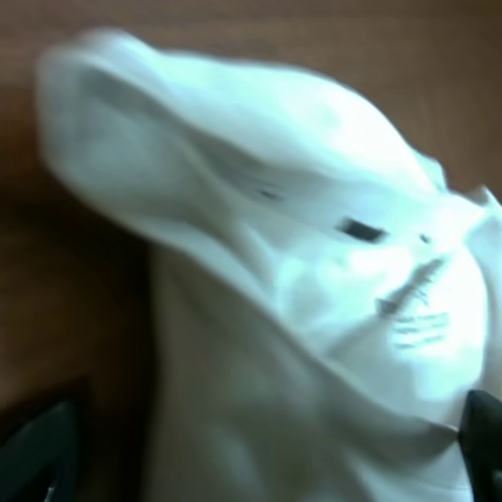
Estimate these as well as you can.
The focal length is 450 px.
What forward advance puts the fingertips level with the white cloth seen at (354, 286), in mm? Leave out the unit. 24
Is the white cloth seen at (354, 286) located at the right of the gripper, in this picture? Yes
